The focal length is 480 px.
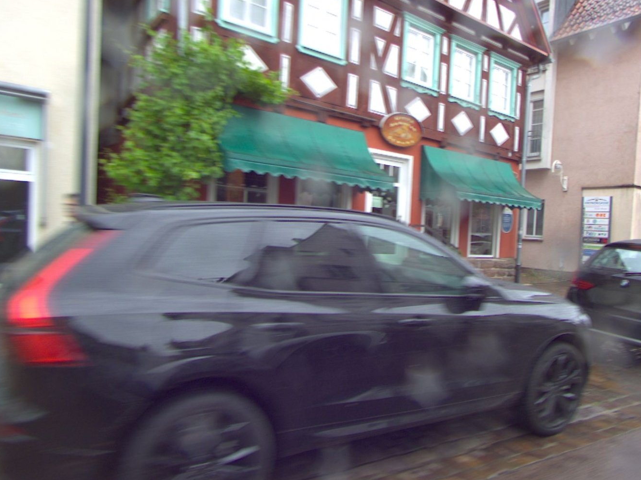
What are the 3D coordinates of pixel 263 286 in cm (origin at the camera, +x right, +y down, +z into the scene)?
(-31, 25, 260)

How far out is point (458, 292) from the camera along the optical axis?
3.23 m

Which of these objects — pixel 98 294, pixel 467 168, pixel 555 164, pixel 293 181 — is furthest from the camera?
pixel 555 164

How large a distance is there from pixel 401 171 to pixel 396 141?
2.39 ft

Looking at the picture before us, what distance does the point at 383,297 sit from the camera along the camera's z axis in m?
2.89

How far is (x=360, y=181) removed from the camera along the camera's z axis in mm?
8041

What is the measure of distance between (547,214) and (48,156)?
14088 mm

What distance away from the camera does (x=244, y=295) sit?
2532 millimetres

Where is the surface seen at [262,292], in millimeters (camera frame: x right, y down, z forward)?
(-306, 268, 2529)

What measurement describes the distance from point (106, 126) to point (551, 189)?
513 inches

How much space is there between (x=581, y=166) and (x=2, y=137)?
14.7 metres

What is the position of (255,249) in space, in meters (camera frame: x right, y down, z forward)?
(-0.36, 0.05, 2.64)

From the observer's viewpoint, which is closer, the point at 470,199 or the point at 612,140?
the point at 470,199

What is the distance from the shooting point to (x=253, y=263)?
2610 millimetres

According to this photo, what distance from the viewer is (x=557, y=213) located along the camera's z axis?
49.4ft

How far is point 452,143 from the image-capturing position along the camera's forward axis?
10930mm

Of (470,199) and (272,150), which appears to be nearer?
(272,150)

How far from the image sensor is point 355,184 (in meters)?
9.31

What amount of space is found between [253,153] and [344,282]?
4.49 metres

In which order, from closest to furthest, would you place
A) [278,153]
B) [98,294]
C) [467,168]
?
[98,294], [278,153], [467,168]

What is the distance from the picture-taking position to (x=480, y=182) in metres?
10.8

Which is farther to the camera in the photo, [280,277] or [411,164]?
[411,164]

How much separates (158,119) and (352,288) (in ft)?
17.0
